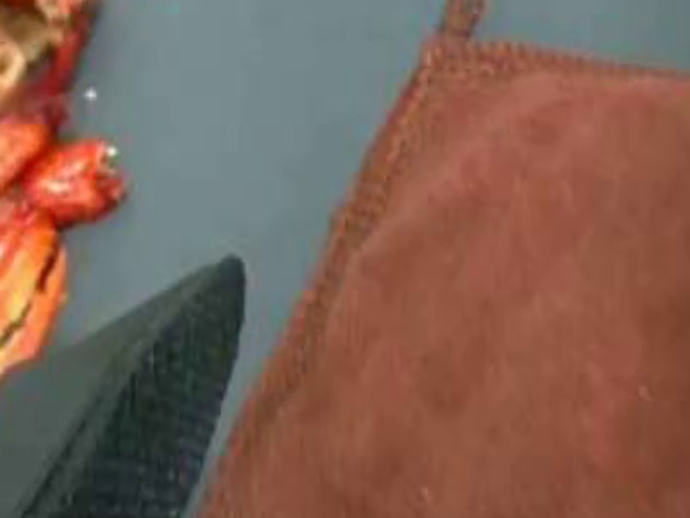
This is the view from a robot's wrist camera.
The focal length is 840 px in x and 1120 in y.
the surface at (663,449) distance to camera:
5.9 in.
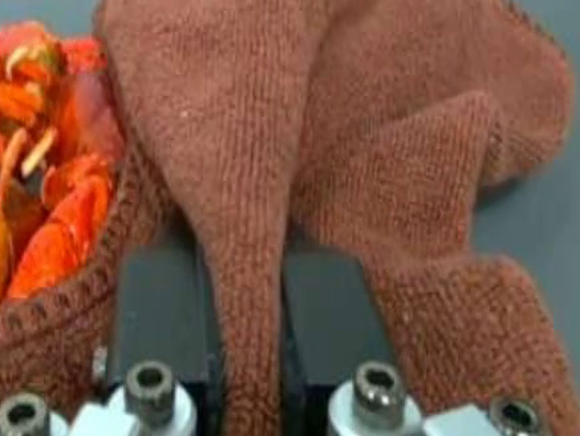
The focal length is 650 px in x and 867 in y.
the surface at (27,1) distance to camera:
9.5 in.
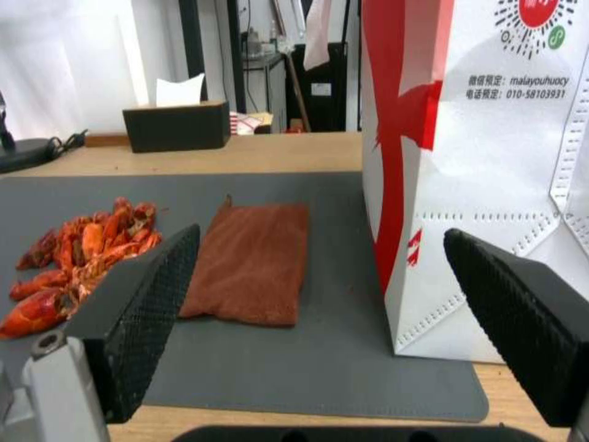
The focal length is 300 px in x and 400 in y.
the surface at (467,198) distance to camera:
7.7 in.
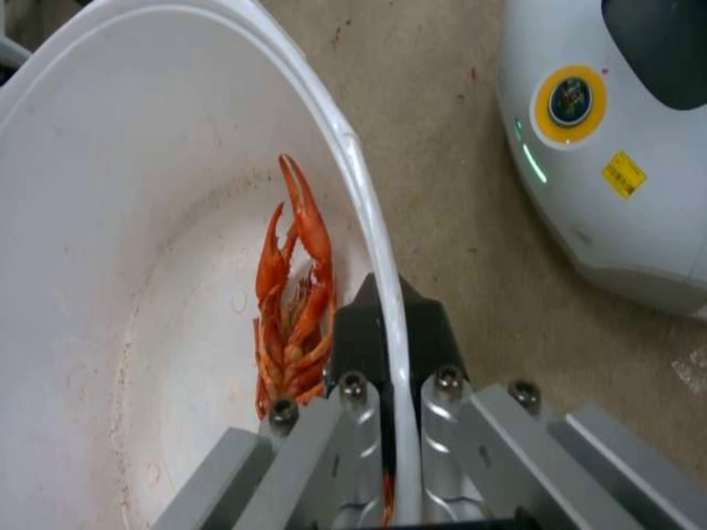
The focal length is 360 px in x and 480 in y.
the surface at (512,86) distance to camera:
21.9 in.
